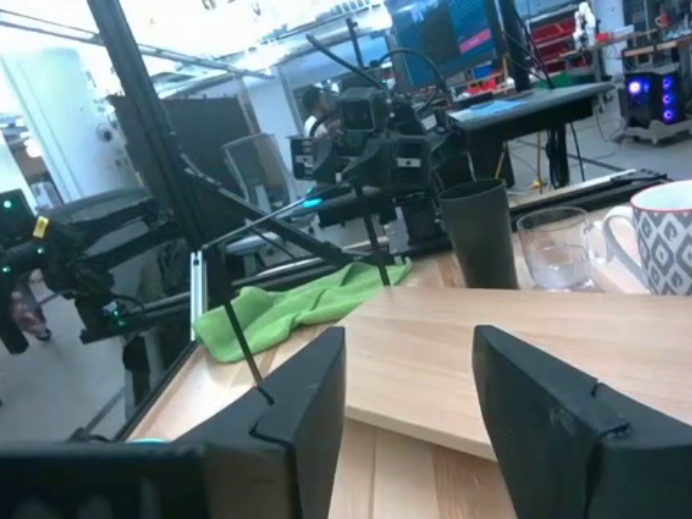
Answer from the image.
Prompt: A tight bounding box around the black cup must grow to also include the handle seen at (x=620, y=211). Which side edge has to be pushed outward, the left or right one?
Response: Right.

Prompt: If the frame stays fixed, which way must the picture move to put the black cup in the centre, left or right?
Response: Left.

